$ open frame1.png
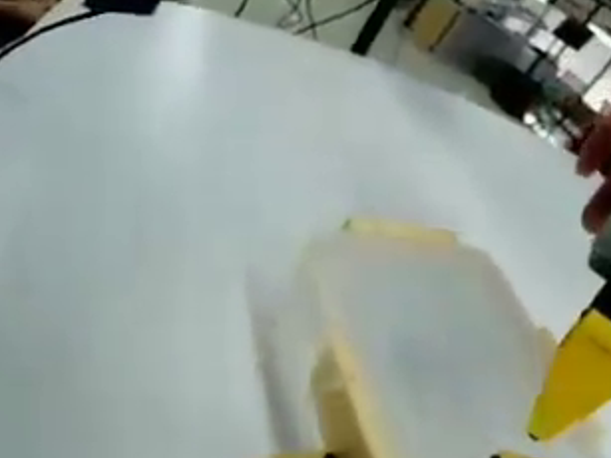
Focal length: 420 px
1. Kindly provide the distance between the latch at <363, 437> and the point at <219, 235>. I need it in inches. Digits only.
6.3
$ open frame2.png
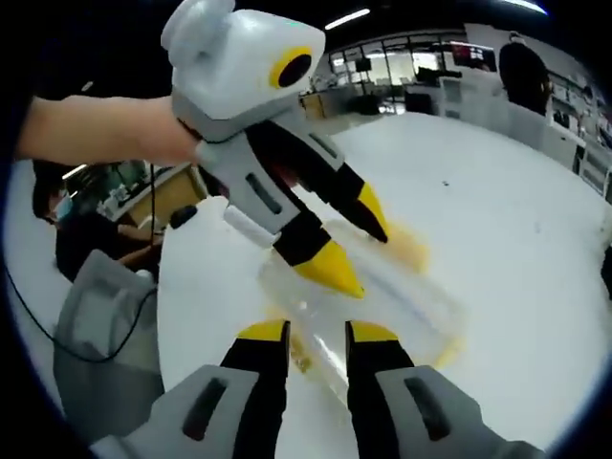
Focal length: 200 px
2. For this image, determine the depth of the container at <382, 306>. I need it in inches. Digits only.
7.9
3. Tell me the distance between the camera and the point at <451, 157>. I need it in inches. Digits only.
15.9
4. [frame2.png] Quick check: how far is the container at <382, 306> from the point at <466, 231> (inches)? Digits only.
6.8
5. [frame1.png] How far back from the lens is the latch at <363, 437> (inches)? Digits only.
4.1
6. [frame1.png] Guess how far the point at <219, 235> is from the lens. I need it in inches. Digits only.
9.5
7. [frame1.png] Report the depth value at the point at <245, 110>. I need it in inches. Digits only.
14.0
